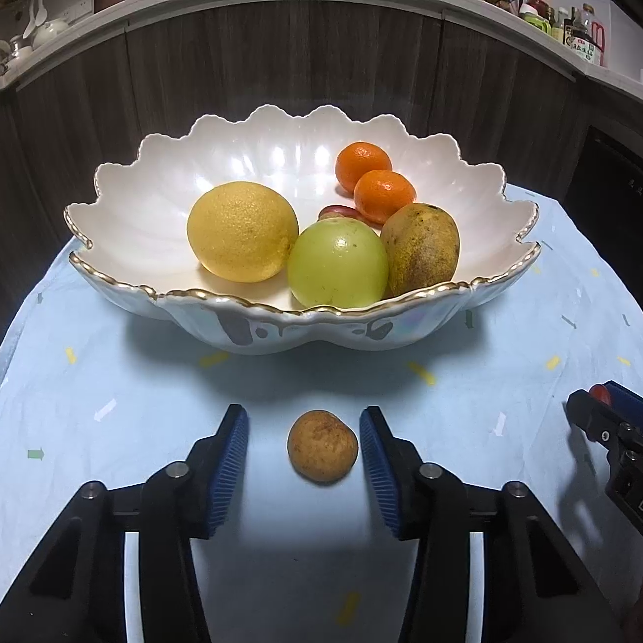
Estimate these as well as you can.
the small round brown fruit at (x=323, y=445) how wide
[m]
approx. 0.026 m
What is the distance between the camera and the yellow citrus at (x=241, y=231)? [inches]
approx. 5.0 in
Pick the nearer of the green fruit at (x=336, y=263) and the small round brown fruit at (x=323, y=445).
the small round brown fruit
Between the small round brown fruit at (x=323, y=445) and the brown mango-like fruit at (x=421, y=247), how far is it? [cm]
approx. 8.8 cm
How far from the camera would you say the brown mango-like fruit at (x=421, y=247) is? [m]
approx. 0.117 m
